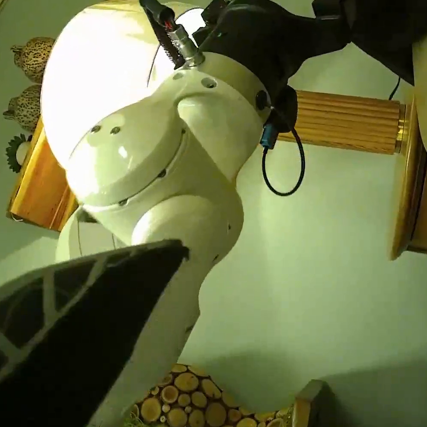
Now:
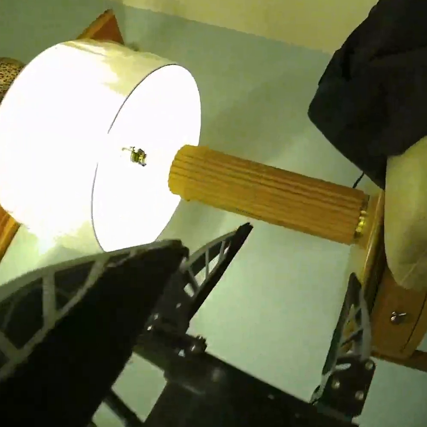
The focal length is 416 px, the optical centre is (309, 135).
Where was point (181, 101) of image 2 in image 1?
hidden
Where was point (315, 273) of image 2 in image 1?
[364, 188]
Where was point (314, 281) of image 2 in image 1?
[365, 199]
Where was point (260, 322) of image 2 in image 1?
[319, 243]
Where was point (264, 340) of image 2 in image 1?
[325, 258]
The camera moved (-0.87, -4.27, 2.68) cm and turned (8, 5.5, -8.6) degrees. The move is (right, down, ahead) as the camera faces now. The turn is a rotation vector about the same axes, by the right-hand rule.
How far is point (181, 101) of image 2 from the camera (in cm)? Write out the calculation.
Same point in image 1: hidden, so can't triangulate
Depth ≈ 103.3 cm
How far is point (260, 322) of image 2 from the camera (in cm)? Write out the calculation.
Same point in image 1: (319, 243)
Lens distortion: too large to triangulate
Depth ≈ 108.7 cm
